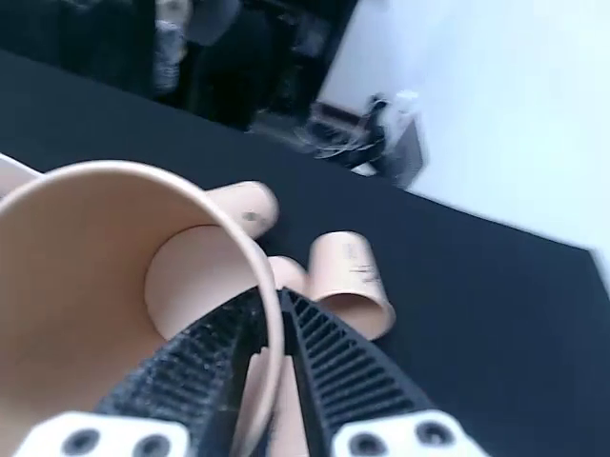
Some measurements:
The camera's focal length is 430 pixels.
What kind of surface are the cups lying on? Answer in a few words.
A dark, flat tabletop
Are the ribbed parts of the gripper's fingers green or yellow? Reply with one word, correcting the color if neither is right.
Black
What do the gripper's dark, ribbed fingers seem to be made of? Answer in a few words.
Black plastic or rubber
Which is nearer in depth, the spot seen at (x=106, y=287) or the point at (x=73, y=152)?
spot seen at (x=106, y=287)
